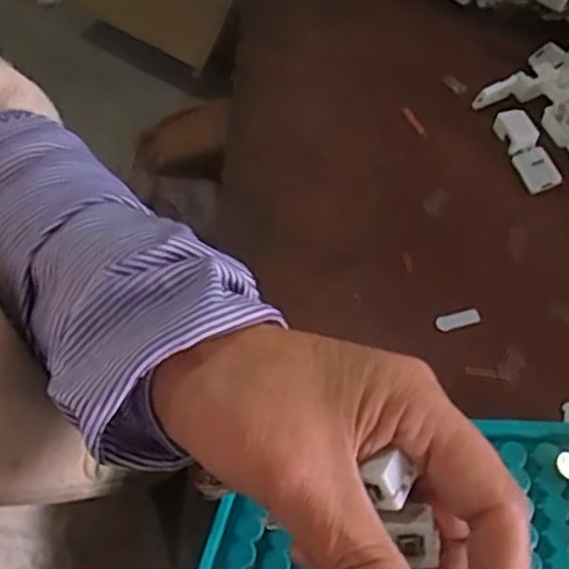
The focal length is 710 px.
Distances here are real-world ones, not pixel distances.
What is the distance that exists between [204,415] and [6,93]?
218 millimetres

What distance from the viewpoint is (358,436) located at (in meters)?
0.21

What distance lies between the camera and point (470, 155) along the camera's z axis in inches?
17.28

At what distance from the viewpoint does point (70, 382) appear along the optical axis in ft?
0.77

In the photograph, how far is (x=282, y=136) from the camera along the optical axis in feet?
1.41

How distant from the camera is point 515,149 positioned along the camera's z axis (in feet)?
1.41

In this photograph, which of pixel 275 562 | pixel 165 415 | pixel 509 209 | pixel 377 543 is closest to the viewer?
pixel 377 543

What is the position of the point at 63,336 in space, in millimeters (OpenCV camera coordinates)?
(-76, 18, 246)

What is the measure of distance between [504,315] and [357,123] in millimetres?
153

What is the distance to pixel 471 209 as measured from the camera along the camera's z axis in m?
0.41

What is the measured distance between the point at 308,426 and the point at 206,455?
3.4cm

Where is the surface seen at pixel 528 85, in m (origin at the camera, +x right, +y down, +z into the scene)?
(0.156, -0.127, 0.448)

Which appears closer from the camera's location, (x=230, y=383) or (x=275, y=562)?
(x=230, y=383)

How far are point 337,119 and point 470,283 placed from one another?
0.453 ft

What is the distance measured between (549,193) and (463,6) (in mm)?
163

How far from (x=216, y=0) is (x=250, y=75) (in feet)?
3.52

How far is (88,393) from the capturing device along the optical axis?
227mm

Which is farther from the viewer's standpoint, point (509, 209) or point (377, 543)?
point (509, 209)

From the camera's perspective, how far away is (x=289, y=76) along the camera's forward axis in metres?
0.46

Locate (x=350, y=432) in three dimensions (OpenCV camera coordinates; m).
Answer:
(0.020, 0.044, 0.214)

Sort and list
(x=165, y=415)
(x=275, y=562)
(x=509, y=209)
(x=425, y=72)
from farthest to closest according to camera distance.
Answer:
(x=425, y=72)
(x=509, y=209)
(x=275, y=562)
(x=165, y=415)

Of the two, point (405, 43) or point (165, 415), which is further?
point (405, 43)

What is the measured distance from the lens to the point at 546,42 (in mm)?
468
